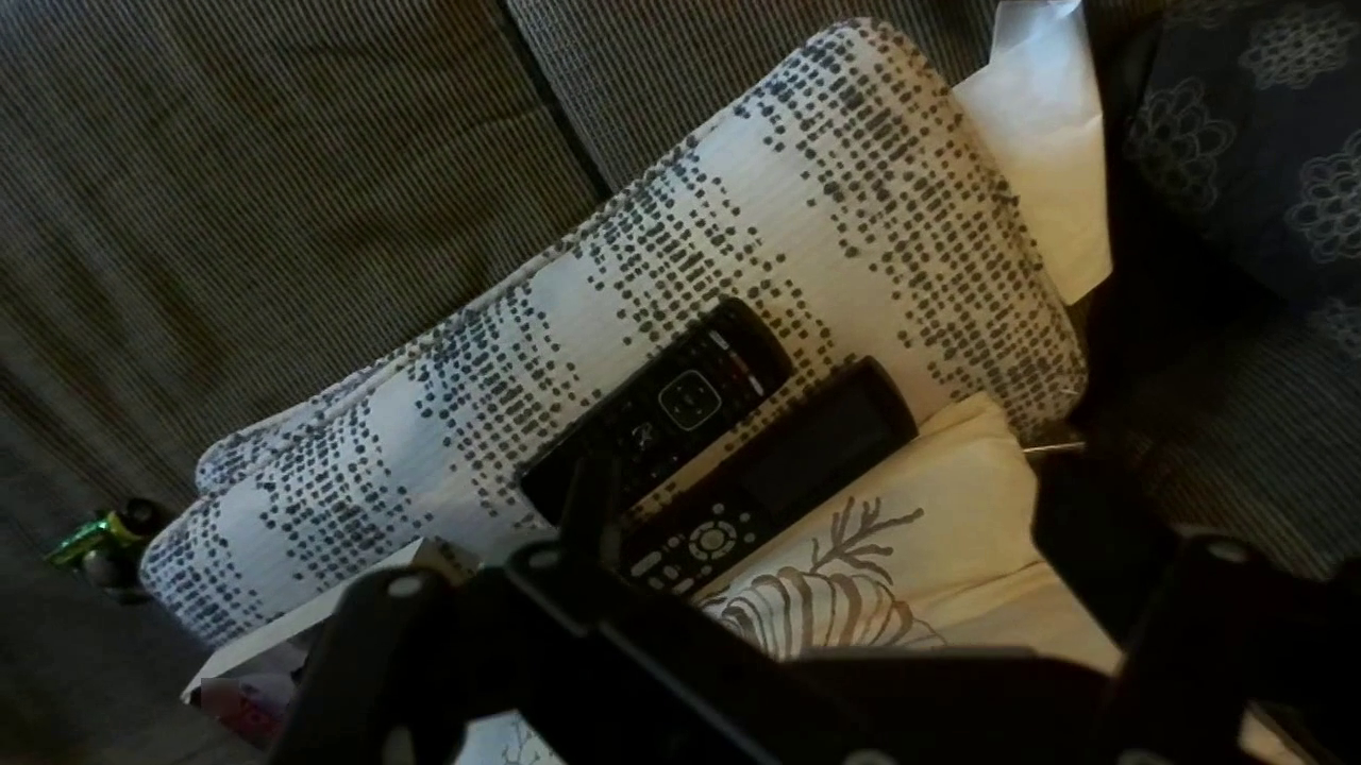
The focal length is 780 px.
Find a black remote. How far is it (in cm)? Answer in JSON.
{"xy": [687, 396], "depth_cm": 39.6}
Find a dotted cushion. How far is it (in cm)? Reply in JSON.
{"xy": [824, 210], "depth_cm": 40.4}
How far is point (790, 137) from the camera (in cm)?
40.1
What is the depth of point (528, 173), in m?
0.554
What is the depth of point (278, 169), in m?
0.531
